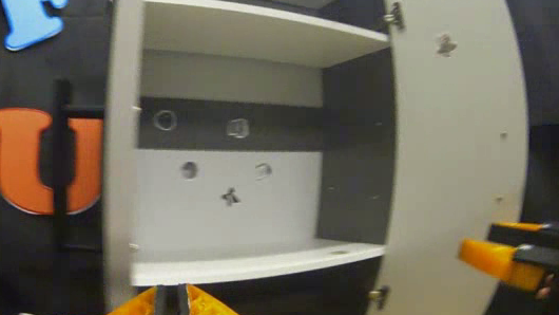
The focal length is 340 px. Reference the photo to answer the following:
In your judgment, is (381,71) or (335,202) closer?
(381,71)

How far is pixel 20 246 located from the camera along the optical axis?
54.8 centimetres

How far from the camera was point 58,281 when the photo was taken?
59.3cm

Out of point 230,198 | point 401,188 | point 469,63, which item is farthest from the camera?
point 230,198

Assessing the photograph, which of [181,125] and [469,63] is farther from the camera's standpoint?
[181,125]

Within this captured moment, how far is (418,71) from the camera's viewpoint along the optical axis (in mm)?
463

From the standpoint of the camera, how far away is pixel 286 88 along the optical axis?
2.144 feet

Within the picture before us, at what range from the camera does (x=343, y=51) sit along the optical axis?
1.838ft

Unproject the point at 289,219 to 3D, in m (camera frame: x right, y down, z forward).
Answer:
(0.024, 0.143, 0.686)

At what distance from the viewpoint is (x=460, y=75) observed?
1.297 feet

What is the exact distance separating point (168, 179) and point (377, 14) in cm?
47.6

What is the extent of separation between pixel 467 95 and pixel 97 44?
2.308 feet

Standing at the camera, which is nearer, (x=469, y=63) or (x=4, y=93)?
(x=469, y=63)

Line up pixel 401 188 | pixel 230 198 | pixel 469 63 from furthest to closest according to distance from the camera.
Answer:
1. pixel 230 198
2. pixel 401 188
3. pixel 469 63

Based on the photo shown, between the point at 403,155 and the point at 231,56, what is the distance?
1.163 feet

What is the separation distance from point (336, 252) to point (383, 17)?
421mm

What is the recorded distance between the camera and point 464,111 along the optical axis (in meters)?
0.397

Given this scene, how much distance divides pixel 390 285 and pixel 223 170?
14.87 inches

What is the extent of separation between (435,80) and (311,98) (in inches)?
11.63

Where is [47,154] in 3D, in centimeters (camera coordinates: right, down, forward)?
(-47.0, -0.1, 57.4)

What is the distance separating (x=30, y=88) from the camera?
0.550 meters

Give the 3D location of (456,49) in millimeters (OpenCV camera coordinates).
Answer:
(250, -154, 392)

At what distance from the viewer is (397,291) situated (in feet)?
1.631
